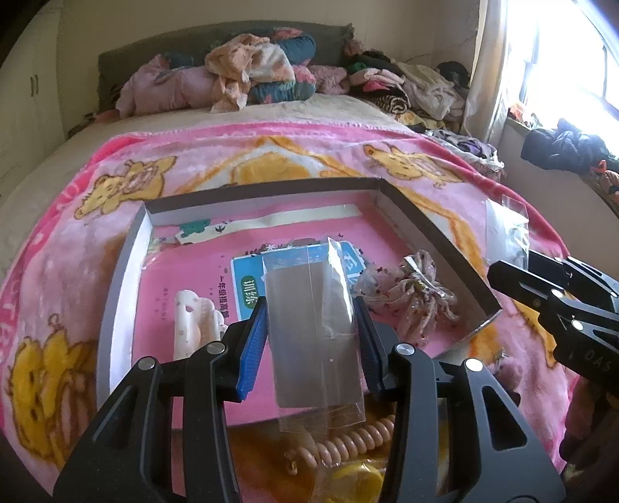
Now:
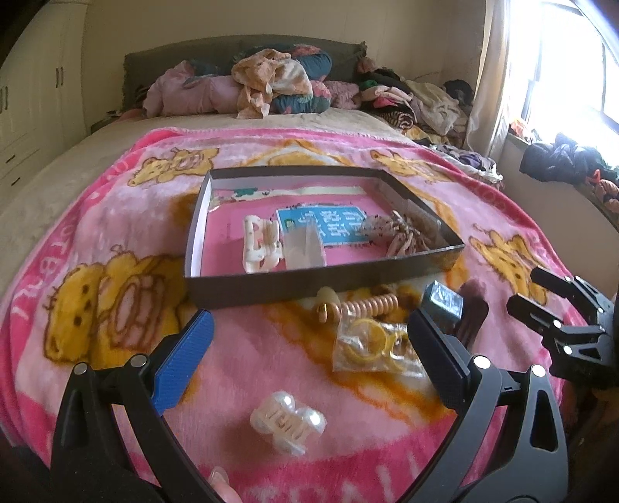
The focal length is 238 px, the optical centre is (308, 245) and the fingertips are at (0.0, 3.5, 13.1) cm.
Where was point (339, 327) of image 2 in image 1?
[317, 479]
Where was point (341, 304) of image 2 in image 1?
[317, 450]
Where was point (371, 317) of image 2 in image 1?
[363, 456]
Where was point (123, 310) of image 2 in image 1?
[65, 421]
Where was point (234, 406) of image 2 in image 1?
out of view
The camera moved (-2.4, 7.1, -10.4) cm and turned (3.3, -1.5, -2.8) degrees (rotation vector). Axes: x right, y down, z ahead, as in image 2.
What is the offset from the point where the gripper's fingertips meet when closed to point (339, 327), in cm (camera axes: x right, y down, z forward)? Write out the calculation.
Same point in image 1: (317, 479)
Lens distortion: too large to triangulate
Depth ≈ 17.6 cm
Right of the camera ≈ 2.4 cm
Down from the camera ≈ 6.4 cm
Offset = (right, down, depth) - fingertips = (2.4, 6.4, 17.6) - (0.0, 3.5, 13.1) = (2.4, 2.9, 4.5) cm
Between the fingers? no
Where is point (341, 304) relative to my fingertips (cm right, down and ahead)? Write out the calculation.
Same point in image 1: (317, 450)
Lens distortion: too large to triangulate
Depth ≈ 19.1 cm
Right of the camera = (x - centre x) * depth / focal length = (341 - 308) * 19.1 / 238 = 2.6 cm
Down from the camera = (y - centre y) * depth / focal length = (304 - 245) * 19.1 / 238 = 4.7 cm
Offset = (right, down, depth) - fingertips = (2.6, 4.7, 19.1) - (0.0, 3.5, 13.1) = (2.6, 1.2, 6.0) cm
Between the fingers? no
